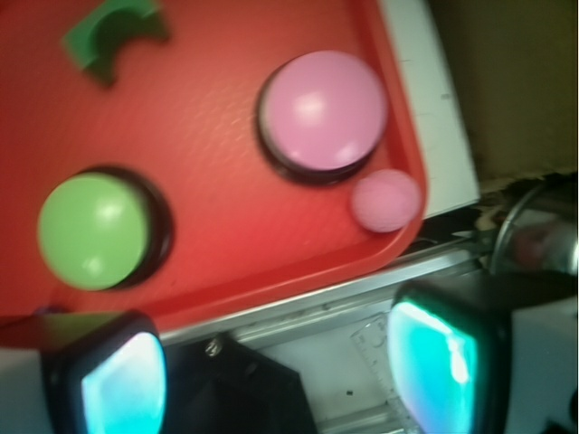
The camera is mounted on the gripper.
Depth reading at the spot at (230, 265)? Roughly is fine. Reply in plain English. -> Roughly 217 millimeters from the viewpoint.
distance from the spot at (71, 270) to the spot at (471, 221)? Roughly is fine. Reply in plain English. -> About 284 millimeters.
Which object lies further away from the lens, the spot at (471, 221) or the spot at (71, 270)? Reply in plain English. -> The spot at (471, 221), it's more distant.
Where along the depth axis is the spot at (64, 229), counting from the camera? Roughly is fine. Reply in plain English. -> 182 millimeters.
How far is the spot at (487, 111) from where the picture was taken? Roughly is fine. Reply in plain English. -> 203 millimeters.
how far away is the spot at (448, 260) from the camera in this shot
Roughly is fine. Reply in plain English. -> 209 millimeters.
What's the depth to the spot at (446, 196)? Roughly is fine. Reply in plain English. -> That's 221 millimeters.
